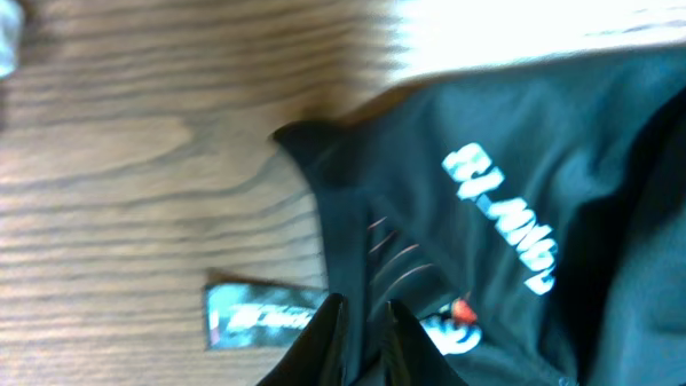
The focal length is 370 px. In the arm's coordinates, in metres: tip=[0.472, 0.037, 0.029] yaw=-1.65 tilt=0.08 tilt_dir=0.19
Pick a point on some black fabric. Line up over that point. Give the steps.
Black fabric: pixel (604, 139)
Where the gripper would land: (367, 246)
Gap right in the picture ≈ 0.072 m
Gap up in the picture ≈ 0.038 m
Picture right, in the arm's axes = (cos(yaw), sin(yaw)) = (cos(-1.65), sin(-1.65)) = (-0.079, -0.997)
Picture up, in the arm's axes = (-sin(yaw), cos(yaw)) = (0.997, -0.079)
Move = gap right × picture right + gap up × picture up = 0.072 × (-0.079, -0.997) + 0.038 × (0.997, -0.079) = (0.032, -0.075) m
New position = tip + move = (0.472, 0.037) + (0.032, -0.075) = (0.504, -0.038) m
Distance to move = √(0.032² + (-0.075)²) = 0.082 m
Lined up before the move (within 0.02 m)? 0.082 ≥ 0.02, so no
